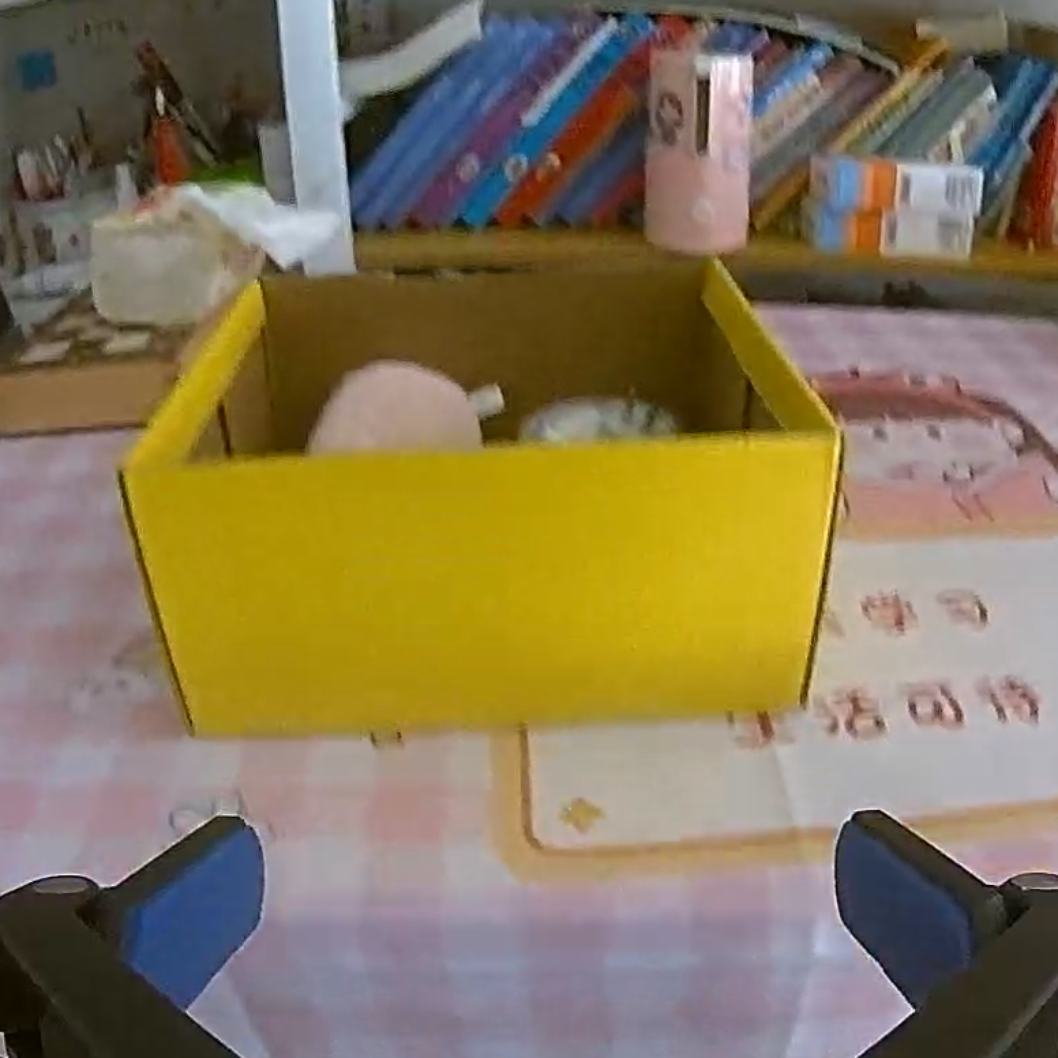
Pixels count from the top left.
1. If the pink plush toy and the pink bottle at pixel 697,154 swapped places, which one would move leftward in the picture, the pink plush toy or the pink bottle at pixel 697,154?
A. the pink plush toy B. the pink bottle
B. the pink bottle
2. Would the pink bottle at pixel 697,154 mostly fit inside a crop of the image's right half?
A. no B. yes
B. yes
3. Suppose the pink bottle at pixel 697,154 and the pink plush toy were aligned directly in front of the lens, one behind the other. Which would be hidden, the pink bottle at pixel 697,154 or the pink plush toy?
A. the pink bottle B. the pink plush toy
A. the pink bottle
4. Using a camera frame where z increases straight out from the lens, is the z value of the pink bottle at pixel 697,154 smaller than that of the pink plush toy?
A. yes B. no
B. no
